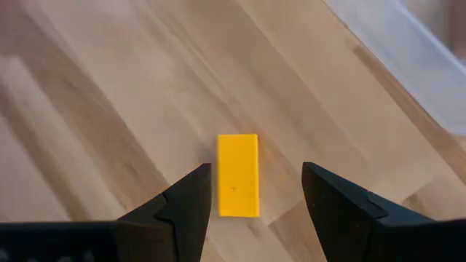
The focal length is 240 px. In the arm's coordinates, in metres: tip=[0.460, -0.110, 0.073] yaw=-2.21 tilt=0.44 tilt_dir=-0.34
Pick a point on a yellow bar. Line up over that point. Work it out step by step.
Yellow bar: at (238, 164)
Going straight down, the gripper lands at: (264, 161)
Gap right in the image ~ -0.018 m
Gap up in the image ~ -0.001 m
Image right, in the arm's axes = (cos(yaw), sin(yaw)) = (cos(-2.21), sin(-2.21)) = (-0.597, -0.803)
Image up, in the arm's axes = (-sin(yaw), cos(yaw)) = (0.803, -0.597)
Move = gap right * image right + gap up * image up = -0.018 * (-0.597, -0.803) + (-0.001) * (0.803, -0.597) = (0.010, 0.015) m
Target = tip + move = (0.460, -0.110) + (0.010, 0.015) = (0.470, -0.095) m
Length of the move = sqrt(0.010**2 + 0.015**2) = 0.018 m
Lined up to begin with (within 0.02 m)? 0.018 < 0.02, so yes
